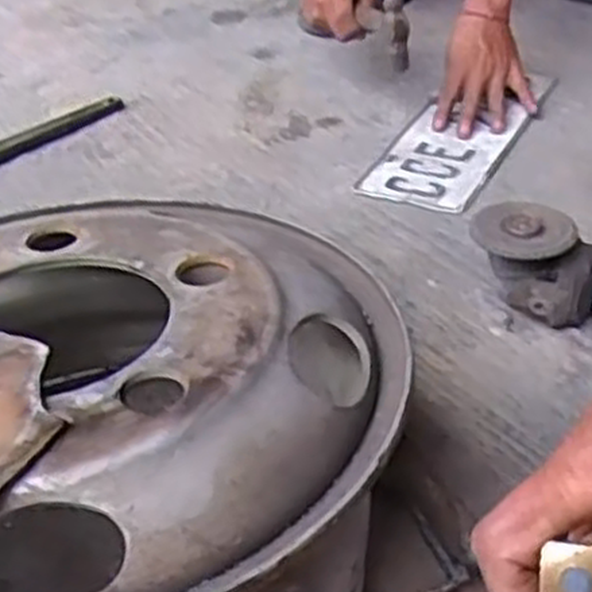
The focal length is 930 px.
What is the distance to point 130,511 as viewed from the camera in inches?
17.56

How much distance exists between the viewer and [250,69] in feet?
4.781

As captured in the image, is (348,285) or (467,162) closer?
(348,285)

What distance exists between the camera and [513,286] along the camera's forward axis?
849 mm

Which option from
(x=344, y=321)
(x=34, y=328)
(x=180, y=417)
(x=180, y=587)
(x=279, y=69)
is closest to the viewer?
(x=180, y=587)

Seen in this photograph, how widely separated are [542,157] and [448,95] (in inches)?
6.82

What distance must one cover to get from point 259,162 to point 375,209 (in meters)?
0.197

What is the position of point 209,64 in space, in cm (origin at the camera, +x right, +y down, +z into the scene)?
(-13.6, -36.5, 150.3)

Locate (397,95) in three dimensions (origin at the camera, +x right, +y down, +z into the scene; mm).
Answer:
(145, -285, 1344)

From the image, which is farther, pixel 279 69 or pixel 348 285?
pixel 279 69

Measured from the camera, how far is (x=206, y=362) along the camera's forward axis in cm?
52.3

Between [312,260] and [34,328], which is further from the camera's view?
[34,328]

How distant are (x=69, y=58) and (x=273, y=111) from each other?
17.31 inches

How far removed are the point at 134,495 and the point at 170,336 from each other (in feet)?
0.393

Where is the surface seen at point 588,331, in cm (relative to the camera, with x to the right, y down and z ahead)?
(27.4, 3.3, 86.2)

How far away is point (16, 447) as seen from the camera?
0.465 m

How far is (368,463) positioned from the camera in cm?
49.9

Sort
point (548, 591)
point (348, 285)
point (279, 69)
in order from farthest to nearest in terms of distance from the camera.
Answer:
point (279, 69)
point (348, 285)
point (548, 591)

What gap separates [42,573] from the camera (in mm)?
683

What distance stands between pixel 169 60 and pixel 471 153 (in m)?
0.587

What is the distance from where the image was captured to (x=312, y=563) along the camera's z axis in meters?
0.534

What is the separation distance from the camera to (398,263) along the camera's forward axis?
38.91 inches

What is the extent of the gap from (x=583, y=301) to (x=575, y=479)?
24.49 inches
